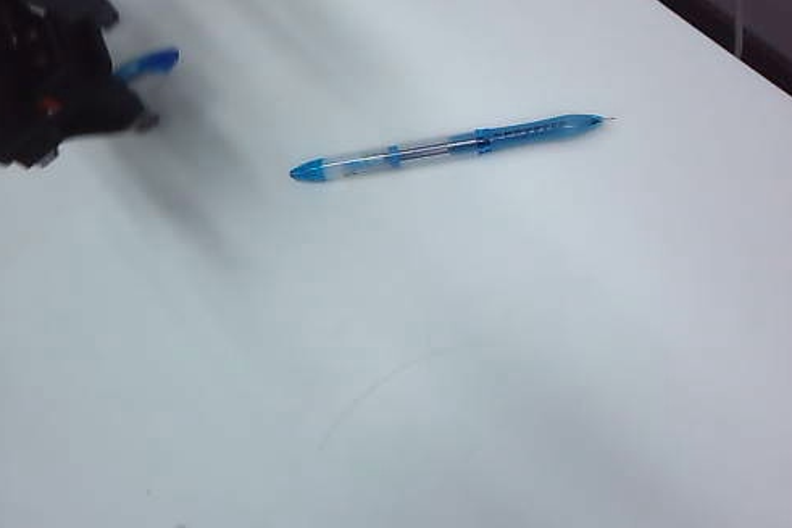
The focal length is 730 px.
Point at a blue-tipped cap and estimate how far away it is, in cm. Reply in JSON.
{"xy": [310, 173], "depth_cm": 34.8}
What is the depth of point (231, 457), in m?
0.334
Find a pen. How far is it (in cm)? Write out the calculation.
Pixel: (483, 141)
Edges: (290, 174), (604, 120)
Size in pixels = sqrt((604 - 290)^2 + (174 - 120)^2) = 319 px
Actual size ≈ 14.0 cm
Distance = focal length * actual size / size in pixels = 730 * 14.0 / 319 = 32.0 cm
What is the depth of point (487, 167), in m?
0.326
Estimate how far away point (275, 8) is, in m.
0.370
